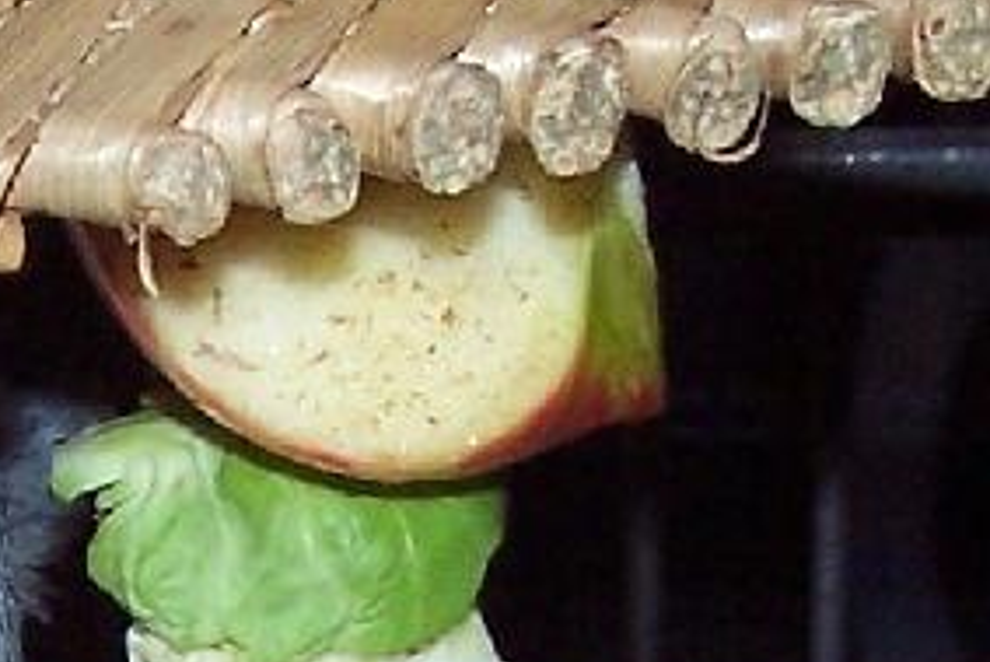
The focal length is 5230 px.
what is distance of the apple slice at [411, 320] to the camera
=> About 40.9 centimetres from the camera.
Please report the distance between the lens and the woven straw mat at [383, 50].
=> The depth is 36.9 centimetres.
